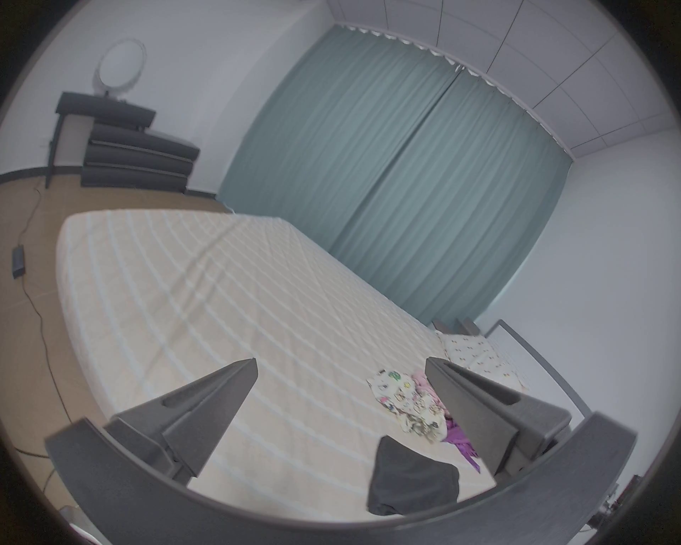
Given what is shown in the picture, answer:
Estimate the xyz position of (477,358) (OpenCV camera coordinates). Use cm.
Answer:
(93.5, 57.7, 99.8)

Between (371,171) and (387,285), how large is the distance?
109.2 centimetres

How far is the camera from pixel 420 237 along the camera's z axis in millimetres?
1585

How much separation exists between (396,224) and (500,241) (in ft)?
3.424

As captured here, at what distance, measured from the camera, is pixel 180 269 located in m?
0.431

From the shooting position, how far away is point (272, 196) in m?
1.863

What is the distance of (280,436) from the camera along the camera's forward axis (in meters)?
0.272

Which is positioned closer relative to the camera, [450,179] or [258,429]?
[258,429]

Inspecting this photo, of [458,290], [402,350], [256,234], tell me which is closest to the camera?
[402,350]

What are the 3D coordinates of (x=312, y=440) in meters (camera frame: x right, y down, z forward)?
(-0.057, 0.347, 0.296)

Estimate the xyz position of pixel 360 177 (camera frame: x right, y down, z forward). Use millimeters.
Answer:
(197, -895, 1606)

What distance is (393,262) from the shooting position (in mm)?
1693

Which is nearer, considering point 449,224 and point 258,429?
point 258,429

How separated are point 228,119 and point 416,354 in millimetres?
2732

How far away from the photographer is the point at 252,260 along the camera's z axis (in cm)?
72.6

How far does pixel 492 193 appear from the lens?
1.325 meters

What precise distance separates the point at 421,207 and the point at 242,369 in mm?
1768

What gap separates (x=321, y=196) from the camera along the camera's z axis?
1.734 meters

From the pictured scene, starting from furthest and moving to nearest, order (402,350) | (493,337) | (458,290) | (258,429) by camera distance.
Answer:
(458,290) > (493,337) > (402,350) > (258,429)

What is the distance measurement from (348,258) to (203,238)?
1327mm

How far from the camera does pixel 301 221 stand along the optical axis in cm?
184.0

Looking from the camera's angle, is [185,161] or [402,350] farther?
[185,161]

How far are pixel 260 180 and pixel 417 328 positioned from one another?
7.047ft
